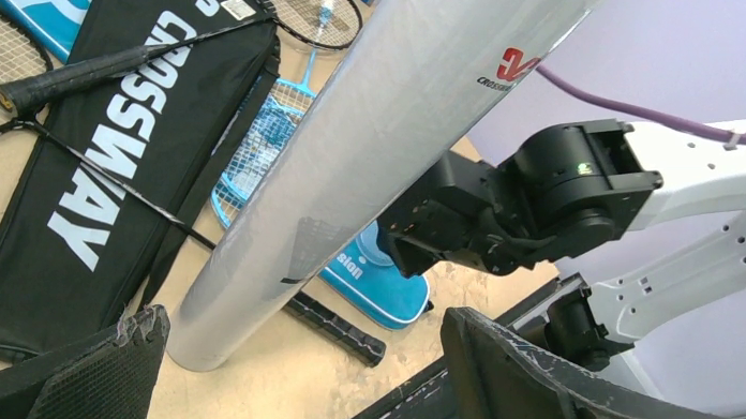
Scanning the photo from the right edge inward, does the white tube show up later than the black racket shaft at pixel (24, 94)? -> no
At a constant speed, which of the white tube or the black racket shaft would the camera reach sooner if heading straight for it? -> the white tube
Viewing this image upside down (turned, not mirrored), which side of the black racket shaft is the white tube on, right or left? -> left
Suppose you skip the black racket shaft except when it is farther from the camera than the white tube. Do you skip the black racket shaft? -> no
